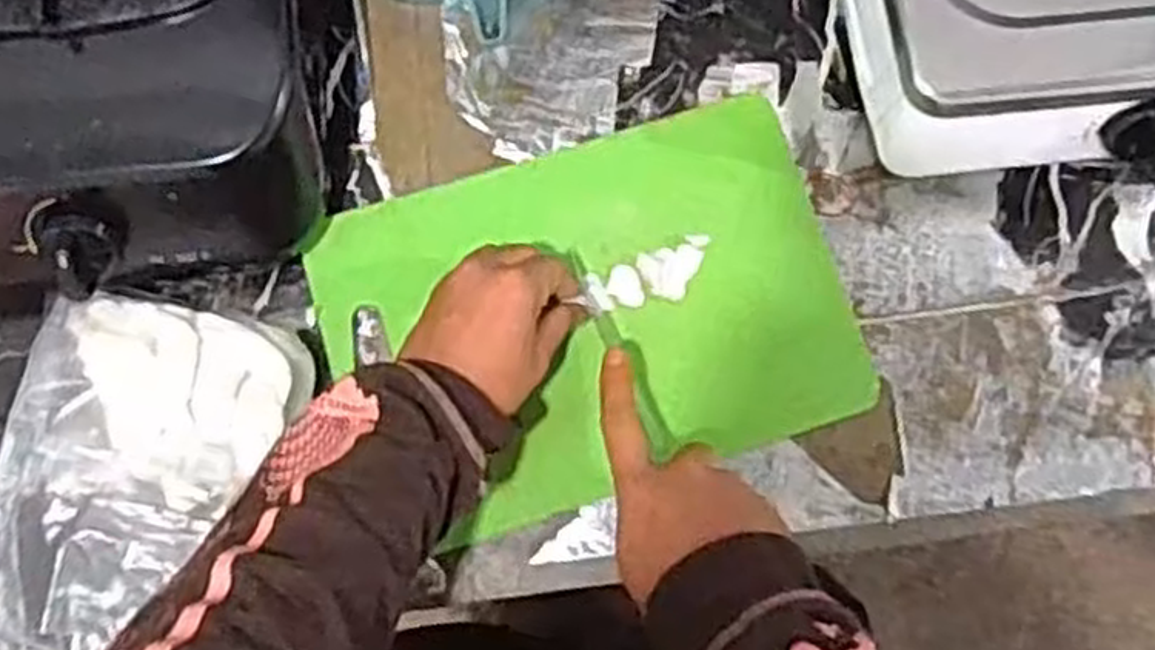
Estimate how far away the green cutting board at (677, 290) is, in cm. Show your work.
Opposite edges: (331, 377), (816, 217)
Real span ≈ 30.1 cm
Span in the image = √((816 - 331)² + (377 - 217)²) = 511 px
Focal length ≈ 1130 px
Depth = focal length · real span / span in the image = 1130 · 30.1 / 511 = 66.6 cm
